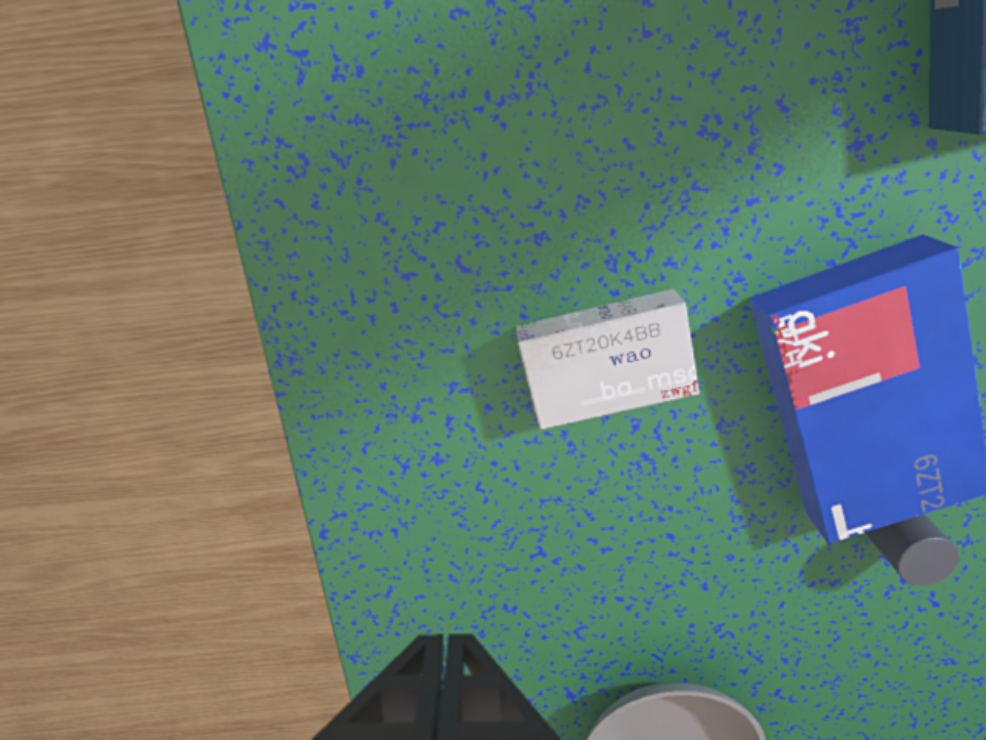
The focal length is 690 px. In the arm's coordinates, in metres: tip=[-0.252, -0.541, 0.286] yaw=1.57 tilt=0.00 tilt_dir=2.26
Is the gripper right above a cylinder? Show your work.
Cylinder: at (917, 551)
Going straight down, the gripper lands at: (474, 290)
Error right in the image ≈ 0.209 m
Error up in the image ≈ -0.123 m
Image right, in the arm's axes = (cos(yaw), sin(yaw)) = (cos(1.57), sin(1.57)) = (0.001, 1.000)
Image up, in the arm's axes = (-sin(yaw), cos(yaw)) = (-1.000, 0.001)
Move = error right × image right + error up × image up = 0.209 × (0.001, 1.000) + (-0.123) × (-1.000, 0.001) = (0.123, 0.209) m
Goal = tip + move = (-0.252, -0.541) + (0.123, 0.209) = (-0.129, -0.332) m
Distance to move = √(0.123² + 0.209²) = 0.243 m
Lined up (within 0.02 m)? 0.243 ≥ 0.02, so no
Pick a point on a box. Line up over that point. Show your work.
Box: at (609, 358)
Going straight down, the gripper lands at: (474, 290)
Error right in the image ≈ 0.059 m
Error up in the image ≈ -0.025 m
Image right, in the arm's axes = (cos(yaw), sin(yaw)) = (cos(1.57), sin(1.57)) = (0.001, 1.000)
Image up, in the arm's axes = (-sin(yaw), cos(yaw)) = (-1.000, 0.001)
Move = error right × image right + error up × image up = 0.059 × (0.001, 1.000) + (-0.025) × (-1.000, 0.001) = (0.025, 0.059) m
Goal = tip + move = (-0.252, -0.541) + (0.025, 0.059) = (-0.227, -0.482) m
Distance to move = √(0.025² + 0.059²) = 0.064 m
Lined up to begin with (within 0.02 m)? 0.064 ≥ 0.02, so no
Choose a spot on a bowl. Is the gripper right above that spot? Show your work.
Bowl: at (677, 716)
Going straight down, the gripper lands at: (474, 290)
Error right in the image ≈ 0.114 m
Error up in the image ≈ -0.264 m
Image right, in the arm's axes = (cos(yaw), sin(yaw)) = (cos(1.57), sin(1.57)) = (0.001, 1.000)
Image up, in the arm's axes = (-sin(yaw), cos(yaw)) = (-1.000, 0.001)
Move = error right × image right + error up × image up = 0.114 × (0.001, 1.000) + (-0.264) × (-1.000, 0.001) = (0.264, 0.114) m
Goal = tip + move = (-0.252, -0.541) + (0.264, 0.114) = (0.012, -0.427) m
Distance to move = √(0.264² + 0.114²) = 0.288 m
Lined up (within 0.02 m)? 0.288 ≥ 0.02, so no
